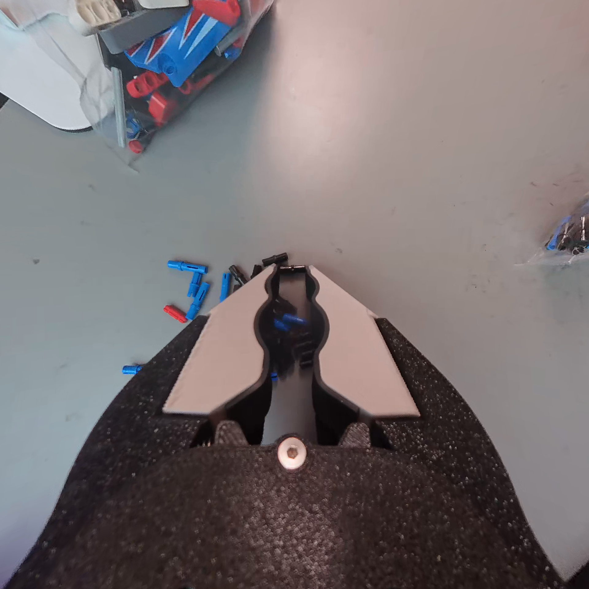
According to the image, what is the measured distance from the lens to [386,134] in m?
0.168

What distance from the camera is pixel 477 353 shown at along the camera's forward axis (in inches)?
5.71

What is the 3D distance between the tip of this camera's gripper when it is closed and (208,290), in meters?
0.055

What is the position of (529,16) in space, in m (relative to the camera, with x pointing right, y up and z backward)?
(0.170, 0.201, -0.178)

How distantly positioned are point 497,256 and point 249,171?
0.550ft

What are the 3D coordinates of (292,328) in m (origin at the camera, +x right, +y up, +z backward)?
(-0.001, -0.020, -0.149)

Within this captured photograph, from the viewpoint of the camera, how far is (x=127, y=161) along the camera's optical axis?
0.169 m

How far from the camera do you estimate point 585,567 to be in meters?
0.126

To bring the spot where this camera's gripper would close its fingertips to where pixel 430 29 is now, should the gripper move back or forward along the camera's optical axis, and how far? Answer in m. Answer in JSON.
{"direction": "forward", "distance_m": 0.027}

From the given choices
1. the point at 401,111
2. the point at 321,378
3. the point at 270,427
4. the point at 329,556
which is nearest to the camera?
the point at 329,556

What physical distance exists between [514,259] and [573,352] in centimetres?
6.2

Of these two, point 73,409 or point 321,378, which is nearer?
point 321,378

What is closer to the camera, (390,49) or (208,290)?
(208,290)

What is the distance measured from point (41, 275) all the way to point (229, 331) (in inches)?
6.19

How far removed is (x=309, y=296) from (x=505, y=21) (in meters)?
0.250

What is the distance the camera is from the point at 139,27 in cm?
11.9

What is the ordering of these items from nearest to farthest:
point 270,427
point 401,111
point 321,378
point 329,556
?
1. point 329,556
2. point 321,378
3. point 270,427
4. point 401,111

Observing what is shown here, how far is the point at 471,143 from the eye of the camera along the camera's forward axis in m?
0.165

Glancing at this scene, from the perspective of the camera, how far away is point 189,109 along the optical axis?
175 millimetres

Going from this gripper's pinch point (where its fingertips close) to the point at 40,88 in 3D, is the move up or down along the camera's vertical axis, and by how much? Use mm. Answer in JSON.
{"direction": "up", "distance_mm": 131}

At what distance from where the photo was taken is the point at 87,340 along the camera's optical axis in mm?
152

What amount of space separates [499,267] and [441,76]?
0.140 meters

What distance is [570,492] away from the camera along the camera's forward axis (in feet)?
0.434

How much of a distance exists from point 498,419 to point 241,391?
0.154m

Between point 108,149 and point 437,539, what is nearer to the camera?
point 437,539

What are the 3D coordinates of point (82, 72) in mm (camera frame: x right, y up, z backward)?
(-99, 104, -115)

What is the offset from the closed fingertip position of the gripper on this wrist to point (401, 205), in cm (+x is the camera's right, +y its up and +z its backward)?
(7.0, 4.3, -0.8)
